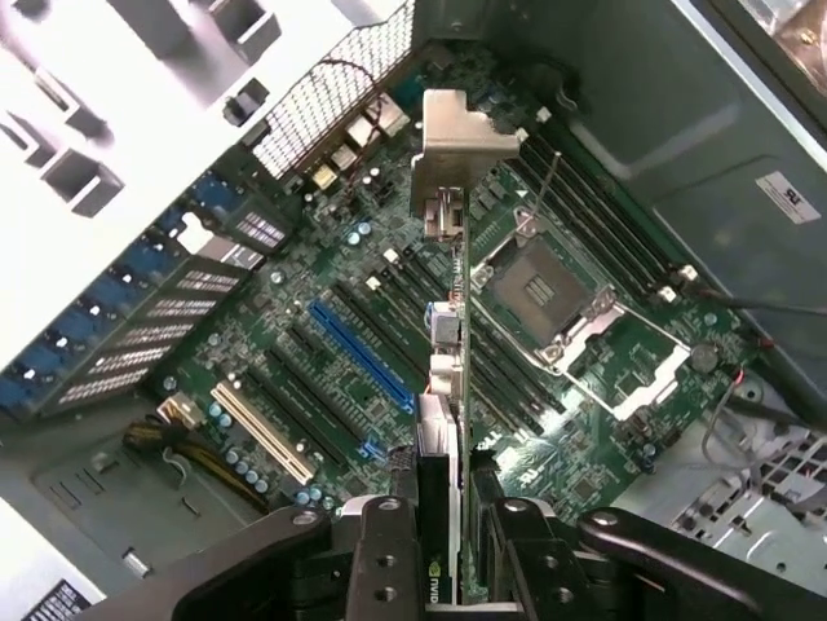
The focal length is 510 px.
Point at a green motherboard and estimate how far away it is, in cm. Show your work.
Pixel: (323, 343)
Opposite edges: (304, 207), (619, 493)
Apparent span = sqrt((619 - 304)**2 + (493 - 207)**2) = 425 px
Real span ~ 29.1 cm
Depth = focal length * real span / apparent span = 510 * 29.1 / 425 = 34.9 cm
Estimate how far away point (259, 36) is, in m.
0.32
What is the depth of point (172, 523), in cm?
26.1
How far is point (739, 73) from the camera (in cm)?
20.0
